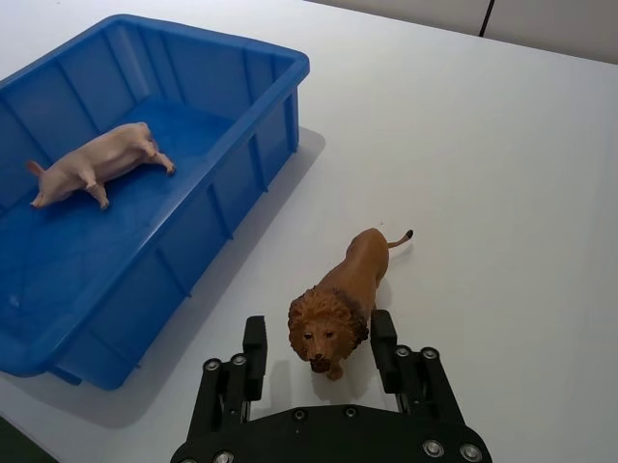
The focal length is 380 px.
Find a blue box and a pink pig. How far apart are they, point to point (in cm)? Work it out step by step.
Blue box: at (218, 43), depth ~ 27.5 cm
Pink pig: at (91, 167), depth ~ 26.1 cm
Gap across the image ~ 12.5 cm
Depth gap = 27.5 - 26.1 = 1.4 cm
Straight-line distance = sqrt(gap across the image**2 + depth gap**2) = sqrt(12.5**2 + 1.4**2) = 12.6 cm
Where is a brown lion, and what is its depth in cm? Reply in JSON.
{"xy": [344, 289], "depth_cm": 16.9}
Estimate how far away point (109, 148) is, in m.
0.27
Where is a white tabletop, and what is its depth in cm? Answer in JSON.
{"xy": [501, 144], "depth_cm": 30.5}
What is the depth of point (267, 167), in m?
0.27
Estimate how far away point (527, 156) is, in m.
0.29
